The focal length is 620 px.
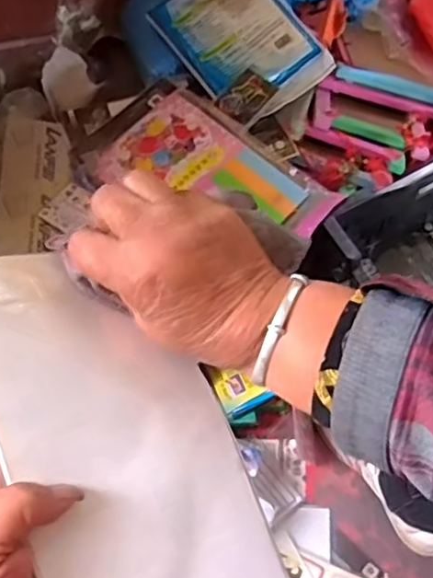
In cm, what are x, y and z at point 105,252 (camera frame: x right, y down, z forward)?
(-5.6, -1.8, 31.6)

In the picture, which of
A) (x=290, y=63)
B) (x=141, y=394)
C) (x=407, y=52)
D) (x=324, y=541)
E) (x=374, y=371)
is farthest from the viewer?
(x=407, y=52)

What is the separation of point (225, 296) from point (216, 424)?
7.7 cm

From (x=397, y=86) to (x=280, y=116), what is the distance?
185 mm

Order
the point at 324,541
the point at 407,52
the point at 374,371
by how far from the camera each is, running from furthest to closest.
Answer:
1. the point at 407,52
2. the point at 324,541
3. the point at 374,371

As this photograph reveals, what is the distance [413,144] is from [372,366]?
0.603 metres

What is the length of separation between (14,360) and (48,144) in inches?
21.47

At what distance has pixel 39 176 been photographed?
2.499 feet

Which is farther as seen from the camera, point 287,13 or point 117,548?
point 287,13

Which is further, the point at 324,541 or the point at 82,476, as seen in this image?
the point at 324,541

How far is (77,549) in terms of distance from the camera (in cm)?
29.1

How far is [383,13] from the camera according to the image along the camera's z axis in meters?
0.956

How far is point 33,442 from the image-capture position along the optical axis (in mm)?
294

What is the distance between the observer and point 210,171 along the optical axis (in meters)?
0.743

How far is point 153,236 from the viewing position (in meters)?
0.307

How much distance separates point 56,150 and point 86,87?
0.384 ft

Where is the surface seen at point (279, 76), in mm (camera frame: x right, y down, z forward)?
(80, -267, 800)

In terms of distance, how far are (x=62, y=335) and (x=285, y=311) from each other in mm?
115

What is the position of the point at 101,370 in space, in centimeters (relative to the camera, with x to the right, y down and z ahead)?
(-6.0, 4.2, 32.4)

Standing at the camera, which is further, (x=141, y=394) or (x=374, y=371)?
(x=141, y=394)

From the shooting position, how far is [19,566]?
0.863 feet

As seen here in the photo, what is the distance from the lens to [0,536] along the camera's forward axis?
257 millimetres

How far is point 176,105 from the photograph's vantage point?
0.797 m
